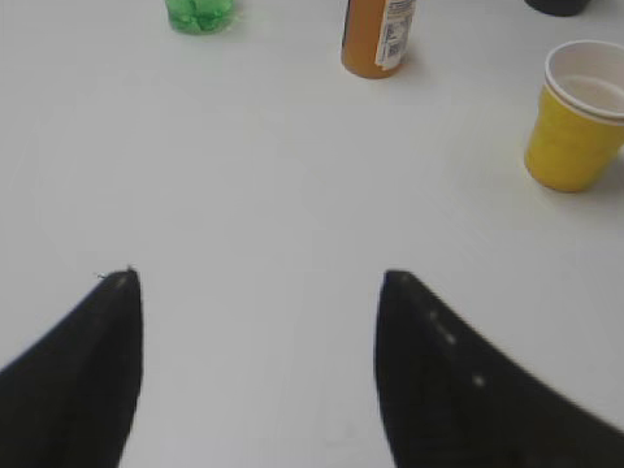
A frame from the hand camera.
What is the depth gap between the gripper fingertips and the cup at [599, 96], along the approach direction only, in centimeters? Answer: Approximately 29.7 cm.
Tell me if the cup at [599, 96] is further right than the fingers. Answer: Yes.
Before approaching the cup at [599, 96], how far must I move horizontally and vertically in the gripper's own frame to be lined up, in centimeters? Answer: Right by 22.1 cm and down by 4.1 cm.
